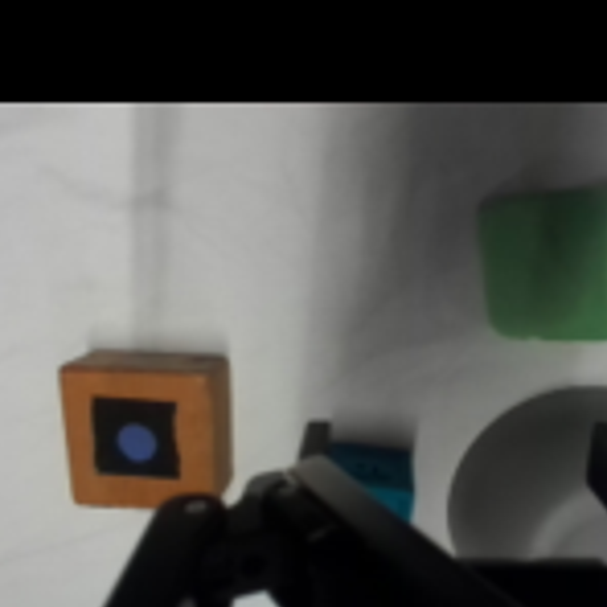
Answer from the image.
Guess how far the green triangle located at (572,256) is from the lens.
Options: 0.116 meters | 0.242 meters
0.242 meters
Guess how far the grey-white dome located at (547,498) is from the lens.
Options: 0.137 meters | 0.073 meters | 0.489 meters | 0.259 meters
0.259 meters
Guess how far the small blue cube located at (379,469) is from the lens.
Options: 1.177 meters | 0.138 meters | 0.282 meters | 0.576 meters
0.282 meters
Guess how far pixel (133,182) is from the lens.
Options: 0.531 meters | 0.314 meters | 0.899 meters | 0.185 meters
0.314 meters
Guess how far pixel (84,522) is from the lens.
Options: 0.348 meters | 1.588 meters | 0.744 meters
0.348 meters
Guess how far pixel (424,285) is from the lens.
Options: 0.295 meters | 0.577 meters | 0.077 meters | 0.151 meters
0.295 meters
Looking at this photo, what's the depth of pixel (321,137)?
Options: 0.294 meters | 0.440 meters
0.294 meters
